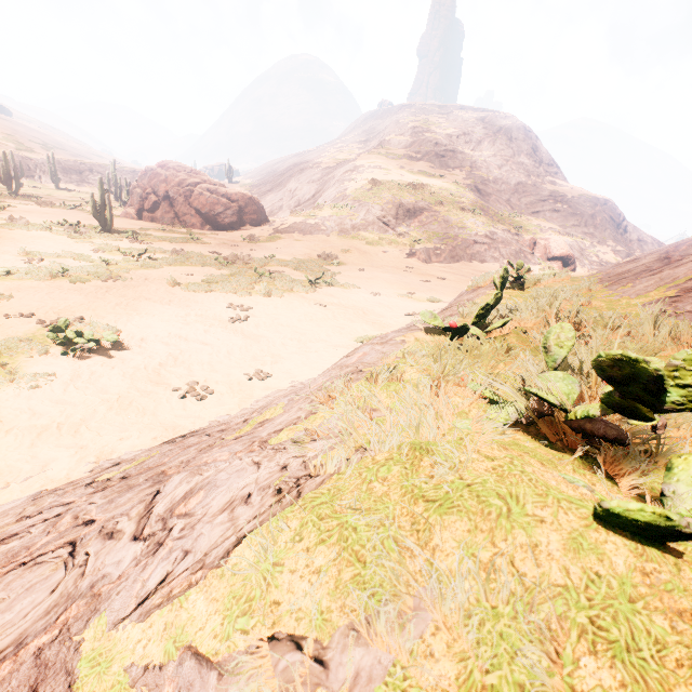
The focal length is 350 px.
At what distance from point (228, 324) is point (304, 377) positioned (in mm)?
4047

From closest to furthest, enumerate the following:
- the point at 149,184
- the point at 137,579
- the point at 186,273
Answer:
the point at 137,579 < the point at 186,273 < the point at 149,184

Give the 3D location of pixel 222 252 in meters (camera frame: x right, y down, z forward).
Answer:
(-6.99, -5.28, 19.55)

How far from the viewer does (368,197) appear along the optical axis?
3225cm

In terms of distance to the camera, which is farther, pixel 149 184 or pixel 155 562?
pixel 149 184

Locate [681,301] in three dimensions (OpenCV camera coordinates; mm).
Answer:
(3851, -515, 3969)

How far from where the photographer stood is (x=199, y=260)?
651 inches

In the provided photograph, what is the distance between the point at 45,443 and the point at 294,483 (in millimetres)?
4955

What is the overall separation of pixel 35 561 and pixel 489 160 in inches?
2545

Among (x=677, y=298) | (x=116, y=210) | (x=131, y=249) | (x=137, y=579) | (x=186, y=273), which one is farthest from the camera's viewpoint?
(x=116, y=210)

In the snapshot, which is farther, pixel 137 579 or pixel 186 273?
pixel 186 273

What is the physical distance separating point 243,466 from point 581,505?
115 cm

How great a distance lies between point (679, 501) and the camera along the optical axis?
87 centimetres

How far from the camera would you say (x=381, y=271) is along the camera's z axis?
2097 centimetres

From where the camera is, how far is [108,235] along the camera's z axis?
19.1 metres

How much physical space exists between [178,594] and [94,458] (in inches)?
154

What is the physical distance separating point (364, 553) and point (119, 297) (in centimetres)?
1170

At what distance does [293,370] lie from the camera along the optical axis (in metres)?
6.83

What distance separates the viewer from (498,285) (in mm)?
2707

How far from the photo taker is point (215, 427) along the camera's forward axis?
293 centimetres

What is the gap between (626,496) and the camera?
1.02m

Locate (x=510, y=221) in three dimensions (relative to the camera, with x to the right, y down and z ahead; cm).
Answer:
(1869, -1416, 3922)

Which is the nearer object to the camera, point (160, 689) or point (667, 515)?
point (667, 515)
